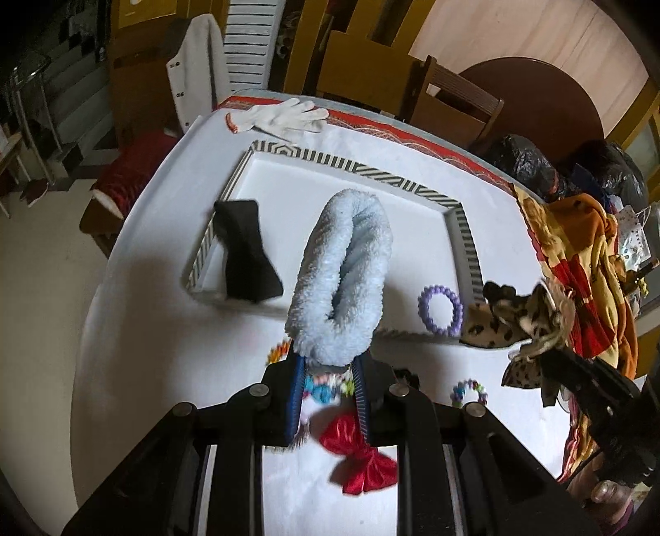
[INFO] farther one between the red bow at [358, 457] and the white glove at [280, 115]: The white glove
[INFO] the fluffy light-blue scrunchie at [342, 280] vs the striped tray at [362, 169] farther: The striped tray
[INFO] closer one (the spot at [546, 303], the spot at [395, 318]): The spot at [546, 303]
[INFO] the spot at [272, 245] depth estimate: 27.3cm
